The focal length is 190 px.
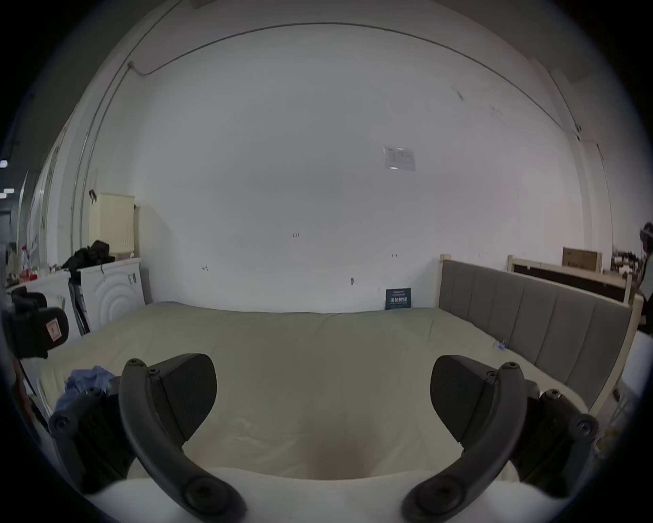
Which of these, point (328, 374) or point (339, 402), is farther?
point (328, 374)

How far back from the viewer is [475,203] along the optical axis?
3.762ft

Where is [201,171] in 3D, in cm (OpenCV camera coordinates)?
(-85.5, -61.6, 105.3)

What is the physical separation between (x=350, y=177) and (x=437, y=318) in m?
0.963

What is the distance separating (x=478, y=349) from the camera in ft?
1.781

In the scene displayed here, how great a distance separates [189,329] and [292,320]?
552 mm

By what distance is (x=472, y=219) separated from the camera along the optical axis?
116.1 centimetres

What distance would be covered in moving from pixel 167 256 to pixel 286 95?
144.3 cm

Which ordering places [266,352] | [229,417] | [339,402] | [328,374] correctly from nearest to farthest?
[229,417] → [339,402] → [328,374] → [266,352]

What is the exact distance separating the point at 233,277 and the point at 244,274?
7.9 cm

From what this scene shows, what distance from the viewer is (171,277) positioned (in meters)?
1.138

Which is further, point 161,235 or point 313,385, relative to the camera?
point 161,235

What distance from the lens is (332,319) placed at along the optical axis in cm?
102.4

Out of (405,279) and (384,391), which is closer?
(384,391)

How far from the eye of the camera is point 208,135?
1.015m

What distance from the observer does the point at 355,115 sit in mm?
1051

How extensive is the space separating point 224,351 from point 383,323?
0.755 metres

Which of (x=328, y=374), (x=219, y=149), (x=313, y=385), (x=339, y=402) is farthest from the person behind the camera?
(x=219, y=149)

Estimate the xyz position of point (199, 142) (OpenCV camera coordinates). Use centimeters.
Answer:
(-91.2, -85.6, 101.9)

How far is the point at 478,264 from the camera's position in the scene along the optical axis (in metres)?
1.198

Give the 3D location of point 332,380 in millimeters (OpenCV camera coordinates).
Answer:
(19, 365, 529)

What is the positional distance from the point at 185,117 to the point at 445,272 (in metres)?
2.217

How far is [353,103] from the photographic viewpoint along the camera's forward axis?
3.402ft
